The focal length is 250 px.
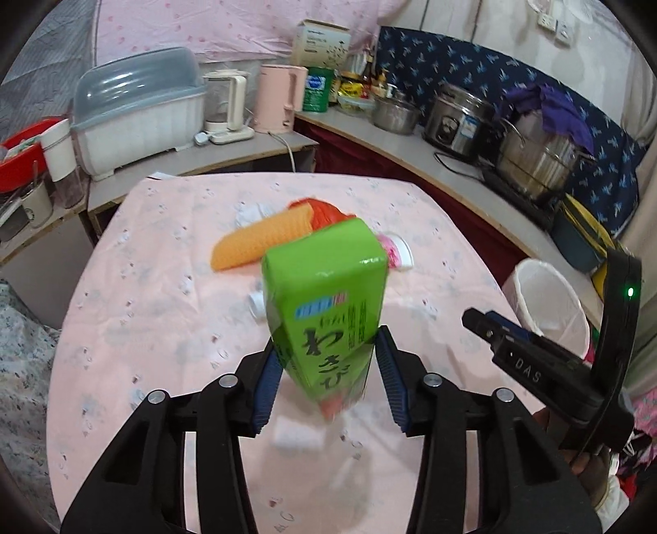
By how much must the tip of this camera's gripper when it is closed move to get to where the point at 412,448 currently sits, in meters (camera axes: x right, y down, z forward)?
(0.080, 0.139, 0.055)

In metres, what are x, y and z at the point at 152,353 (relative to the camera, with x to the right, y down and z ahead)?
(-0.185, 0.092, 0.206)

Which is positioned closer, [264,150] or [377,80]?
[264,150]

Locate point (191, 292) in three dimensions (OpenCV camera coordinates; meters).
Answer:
(-0.165, 0.031, 0.268)

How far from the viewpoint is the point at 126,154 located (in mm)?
444

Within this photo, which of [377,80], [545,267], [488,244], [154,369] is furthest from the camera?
[377,80]

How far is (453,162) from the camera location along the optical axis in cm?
72.3

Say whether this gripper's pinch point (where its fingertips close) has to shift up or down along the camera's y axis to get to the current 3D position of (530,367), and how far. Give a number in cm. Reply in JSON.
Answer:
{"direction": "down", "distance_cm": 2.2}

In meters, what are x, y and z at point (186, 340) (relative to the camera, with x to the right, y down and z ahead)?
(-0.151, 0.078, 0.227)

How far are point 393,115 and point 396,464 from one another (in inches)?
37.03

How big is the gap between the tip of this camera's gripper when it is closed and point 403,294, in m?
0.216

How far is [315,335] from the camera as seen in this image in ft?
0.302

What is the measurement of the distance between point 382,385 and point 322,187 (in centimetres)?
37.2

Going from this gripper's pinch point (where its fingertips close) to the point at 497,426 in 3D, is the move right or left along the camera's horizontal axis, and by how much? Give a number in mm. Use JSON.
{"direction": "right", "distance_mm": 50}

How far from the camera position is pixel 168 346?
0.217m

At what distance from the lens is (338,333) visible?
0.097 m

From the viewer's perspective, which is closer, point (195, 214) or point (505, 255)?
point (195, 214)

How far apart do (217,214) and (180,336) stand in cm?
21.6

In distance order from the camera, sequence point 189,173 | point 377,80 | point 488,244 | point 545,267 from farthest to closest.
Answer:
point 377,80 → point 488,244 → point 189,173 → point 545,267

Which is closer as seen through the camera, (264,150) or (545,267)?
(545,267)

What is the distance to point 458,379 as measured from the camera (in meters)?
0.245

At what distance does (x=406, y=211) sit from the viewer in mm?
470

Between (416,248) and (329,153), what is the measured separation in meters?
0.589

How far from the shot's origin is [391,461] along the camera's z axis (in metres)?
0.176

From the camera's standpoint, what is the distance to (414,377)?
0.079 metres

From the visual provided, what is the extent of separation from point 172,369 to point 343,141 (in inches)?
29.77

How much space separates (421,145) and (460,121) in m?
0.174
